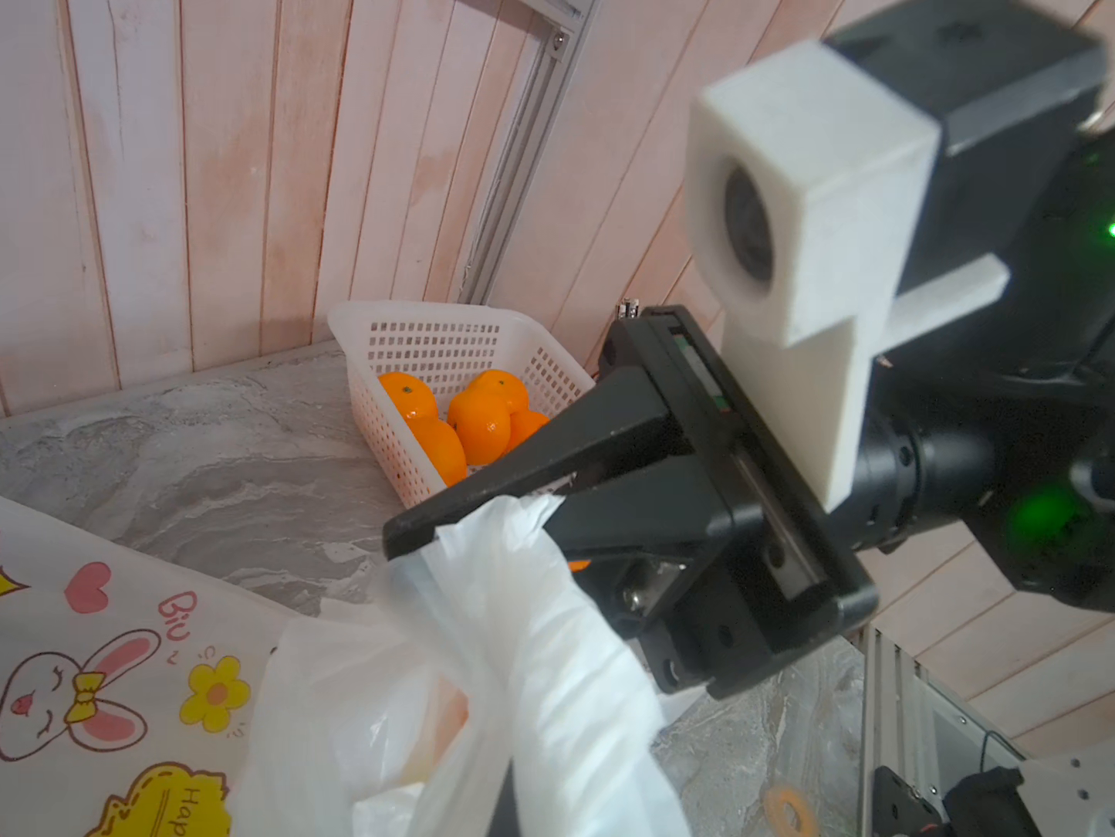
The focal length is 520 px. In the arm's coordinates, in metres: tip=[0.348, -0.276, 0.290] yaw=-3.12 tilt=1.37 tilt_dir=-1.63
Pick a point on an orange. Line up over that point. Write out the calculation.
Orange: pixel (410, 394)
Spot straight below the gripper: (549, 767)
Offset right in the image ≈ -0.062 m
Offset up in the image ≈ 0.390 m
Image right, in the arm's axes = (cos(yaw), sin(yaw)) = (cos(-3.12), sin(-3.12)) = (-1.000, -0.022)
Image up, in the arm's axes = (-sin(yaw), cos(yaw)) = (0.022, -1.000)
Move = offset right · image right + offset up · image up = -0.062 · (-1.000, -0.022) + 0.390 · (0.022, -1.000) = (0.071, -0.389) m
Goal = tip + move = (0.348, -0.276) + (0.071, -0.389) = (0.419, -0.665) m
Length of the move = √(0.071² + (-0.389)²) = 0.395 m
Lined up before moving (within 0.02 m)? 0.395 ≥ 0.02, so no
